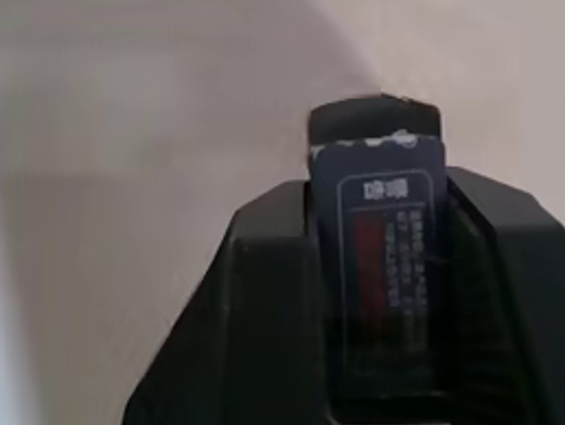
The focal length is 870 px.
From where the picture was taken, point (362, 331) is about 3.3 inches away.
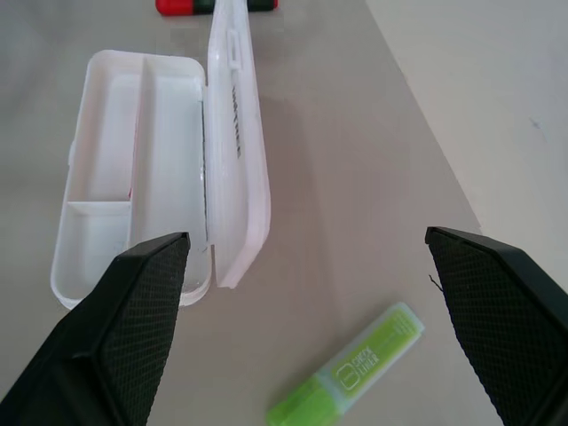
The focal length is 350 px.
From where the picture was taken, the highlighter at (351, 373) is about 8.3 inches away.
